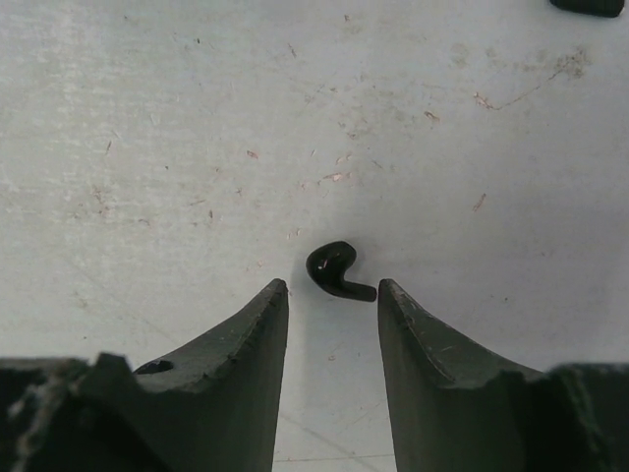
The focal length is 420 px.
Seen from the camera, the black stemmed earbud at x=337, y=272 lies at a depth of 156 mm.
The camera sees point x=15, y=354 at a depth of 165 mm.
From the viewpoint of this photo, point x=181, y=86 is 137 mm away.
